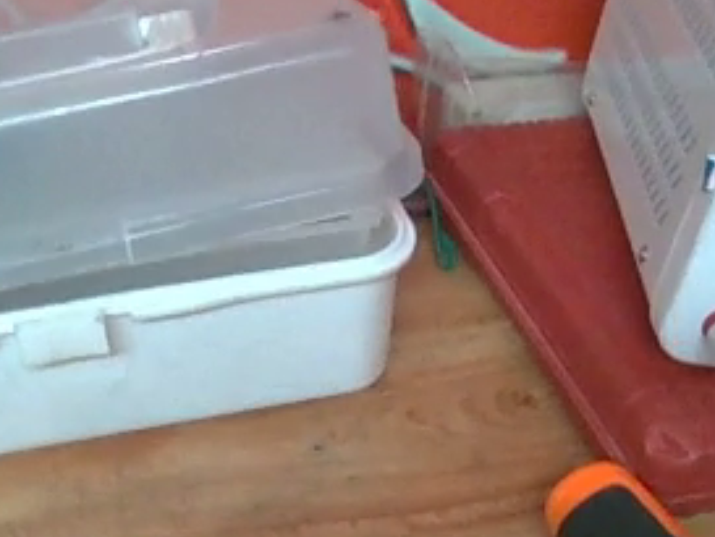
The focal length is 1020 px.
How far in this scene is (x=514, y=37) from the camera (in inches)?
21.65

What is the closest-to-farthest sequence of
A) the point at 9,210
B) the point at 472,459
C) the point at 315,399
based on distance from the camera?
the point at 9,210
the point at 472,459
the point at 315,399

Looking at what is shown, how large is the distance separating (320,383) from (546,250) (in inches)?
4.29

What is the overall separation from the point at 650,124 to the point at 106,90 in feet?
0.673

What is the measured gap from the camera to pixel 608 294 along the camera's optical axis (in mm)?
406

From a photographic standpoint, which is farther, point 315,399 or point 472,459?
point 315,399

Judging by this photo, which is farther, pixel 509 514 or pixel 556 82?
pixel 556 82

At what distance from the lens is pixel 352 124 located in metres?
0.356

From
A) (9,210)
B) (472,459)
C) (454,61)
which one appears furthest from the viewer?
(454,61)

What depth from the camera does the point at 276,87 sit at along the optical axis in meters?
0.345

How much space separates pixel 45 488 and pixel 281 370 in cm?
10.2

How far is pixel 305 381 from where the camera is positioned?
1.333 feet

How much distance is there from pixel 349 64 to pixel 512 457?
0.160m

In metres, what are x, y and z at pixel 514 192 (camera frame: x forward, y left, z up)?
(0.468, -0.069, 0.033)

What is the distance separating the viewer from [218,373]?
1.281ft

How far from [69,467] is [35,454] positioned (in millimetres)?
16

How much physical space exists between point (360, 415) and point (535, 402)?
7.2 centimetres

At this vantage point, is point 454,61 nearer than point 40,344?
No

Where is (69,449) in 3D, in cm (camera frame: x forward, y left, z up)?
(39.5, 11.5, -7.2)

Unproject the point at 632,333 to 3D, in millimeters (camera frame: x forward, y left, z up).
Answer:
(387, -102, -25)

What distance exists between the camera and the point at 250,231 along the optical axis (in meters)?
0.360

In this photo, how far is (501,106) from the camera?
533mm

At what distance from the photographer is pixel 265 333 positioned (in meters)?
0.384
